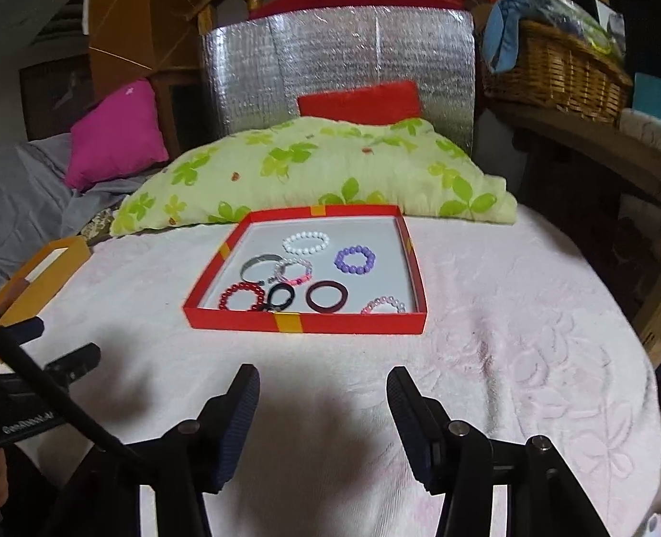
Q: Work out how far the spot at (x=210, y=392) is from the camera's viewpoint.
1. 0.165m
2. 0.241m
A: 2.
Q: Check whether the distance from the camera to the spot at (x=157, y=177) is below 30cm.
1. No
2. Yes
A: 1.
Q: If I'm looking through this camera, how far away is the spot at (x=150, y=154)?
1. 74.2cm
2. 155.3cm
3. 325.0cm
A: 1.
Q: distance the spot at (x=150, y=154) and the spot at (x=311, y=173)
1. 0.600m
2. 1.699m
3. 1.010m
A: 1.
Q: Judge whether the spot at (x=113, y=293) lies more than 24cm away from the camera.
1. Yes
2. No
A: 1.
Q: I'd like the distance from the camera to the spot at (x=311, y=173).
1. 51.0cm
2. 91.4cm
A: 1.
